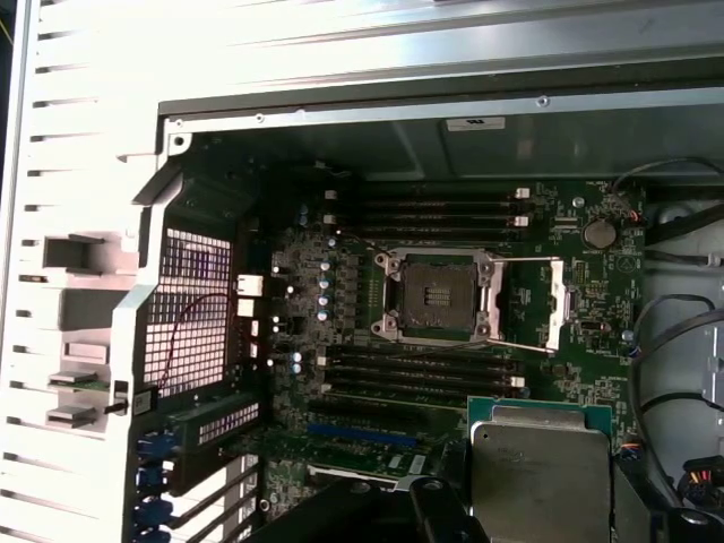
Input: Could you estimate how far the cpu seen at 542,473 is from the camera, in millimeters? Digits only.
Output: 138
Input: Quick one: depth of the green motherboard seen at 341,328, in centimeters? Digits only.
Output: 31.3
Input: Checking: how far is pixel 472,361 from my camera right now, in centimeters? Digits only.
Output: 28.3
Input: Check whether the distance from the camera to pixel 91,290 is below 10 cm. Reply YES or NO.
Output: NO
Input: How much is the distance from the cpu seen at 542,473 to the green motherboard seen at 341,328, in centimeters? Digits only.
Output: 19.0
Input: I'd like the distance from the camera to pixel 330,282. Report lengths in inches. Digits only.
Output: 12.4
